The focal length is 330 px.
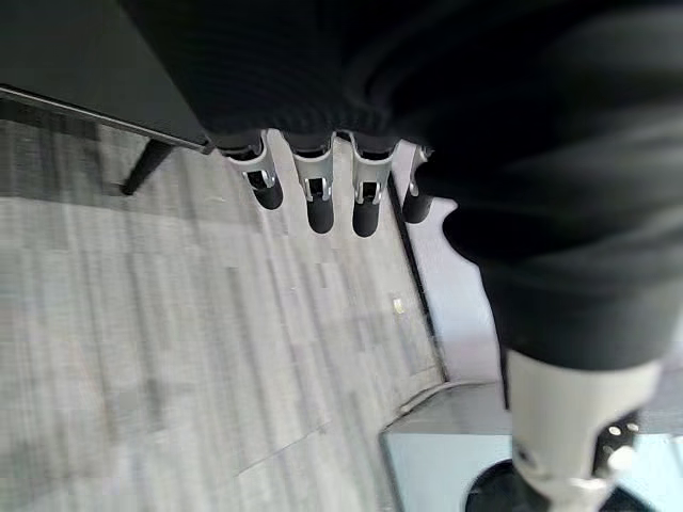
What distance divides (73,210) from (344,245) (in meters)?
0.70

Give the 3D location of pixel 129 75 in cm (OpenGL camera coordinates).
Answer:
(-24.9, 23.1, -38.3)

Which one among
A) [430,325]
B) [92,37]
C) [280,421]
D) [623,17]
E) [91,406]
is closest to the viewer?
[623,17]

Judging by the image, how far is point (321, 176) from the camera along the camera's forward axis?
0.15 metres

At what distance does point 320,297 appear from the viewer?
3.150ft

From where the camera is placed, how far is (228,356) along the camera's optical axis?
708 millimetres

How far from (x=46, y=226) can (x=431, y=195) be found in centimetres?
68.4

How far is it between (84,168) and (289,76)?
731 millimetres

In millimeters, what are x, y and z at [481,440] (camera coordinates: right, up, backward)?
(326, -399, -817)

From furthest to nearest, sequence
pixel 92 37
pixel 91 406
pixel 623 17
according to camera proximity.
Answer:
pixel 91 406 → pixel 92 37 → pixel 623 17

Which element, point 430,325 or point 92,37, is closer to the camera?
point 92,37

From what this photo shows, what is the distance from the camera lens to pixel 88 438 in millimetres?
504

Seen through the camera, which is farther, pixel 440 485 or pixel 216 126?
pixel 440 485

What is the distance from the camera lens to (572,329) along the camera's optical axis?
70mm

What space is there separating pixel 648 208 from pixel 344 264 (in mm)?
1023

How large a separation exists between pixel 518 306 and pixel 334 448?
35.10 inches

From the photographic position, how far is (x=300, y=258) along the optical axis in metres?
0.94

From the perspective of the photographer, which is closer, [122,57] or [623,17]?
[623,17]

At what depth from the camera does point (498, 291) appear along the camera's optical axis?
7.6cm

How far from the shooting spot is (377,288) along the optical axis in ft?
3.83

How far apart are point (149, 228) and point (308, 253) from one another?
418mm

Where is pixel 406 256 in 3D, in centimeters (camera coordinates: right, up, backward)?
(24.2, 8.2, -138.5)

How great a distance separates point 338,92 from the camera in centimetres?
6.4
